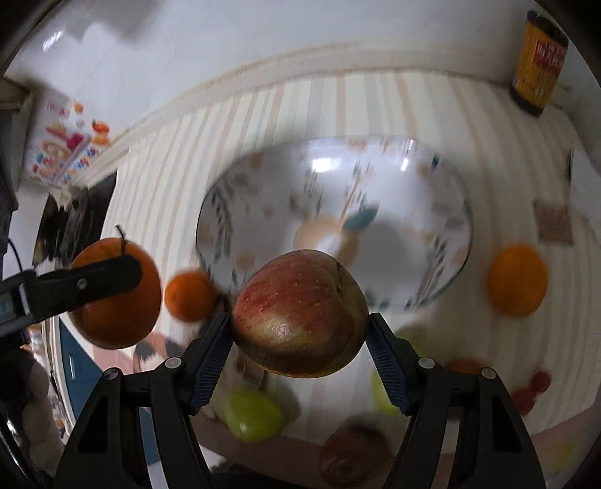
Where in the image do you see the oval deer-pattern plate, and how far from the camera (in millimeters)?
[432, 233], 183 millimeters

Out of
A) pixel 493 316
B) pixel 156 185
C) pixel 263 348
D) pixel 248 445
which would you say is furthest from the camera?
pixel 156 185

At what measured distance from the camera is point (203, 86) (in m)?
0.31

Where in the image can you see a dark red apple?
[351, 451]

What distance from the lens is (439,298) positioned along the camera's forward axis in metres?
0.18

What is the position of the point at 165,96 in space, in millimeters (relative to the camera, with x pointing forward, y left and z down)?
(322, 267, -318)

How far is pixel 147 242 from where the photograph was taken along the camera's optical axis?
334 mm

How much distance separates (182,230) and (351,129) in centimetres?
26.5

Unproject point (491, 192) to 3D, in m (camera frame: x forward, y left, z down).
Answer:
(0.178, -0.206, -0.068)

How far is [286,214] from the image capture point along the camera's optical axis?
24.3cm

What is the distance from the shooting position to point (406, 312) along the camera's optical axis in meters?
0.19

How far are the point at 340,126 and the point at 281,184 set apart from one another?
0.347ft

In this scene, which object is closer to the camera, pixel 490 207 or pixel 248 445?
pixel 490 207

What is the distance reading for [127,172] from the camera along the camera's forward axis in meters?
0.42

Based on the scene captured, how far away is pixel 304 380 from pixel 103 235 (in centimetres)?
55.0

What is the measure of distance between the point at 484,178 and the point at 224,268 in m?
0.30

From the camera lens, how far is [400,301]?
19.6 centimetres

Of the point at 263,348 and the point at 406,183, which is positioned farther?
the point at 406,183

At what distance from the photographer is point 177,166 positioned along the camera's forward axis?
0.34m

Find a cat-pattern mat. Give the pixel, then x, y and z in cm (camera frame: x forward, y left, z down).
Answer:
[157, 350], at (28.6, 21.6, 14.4)
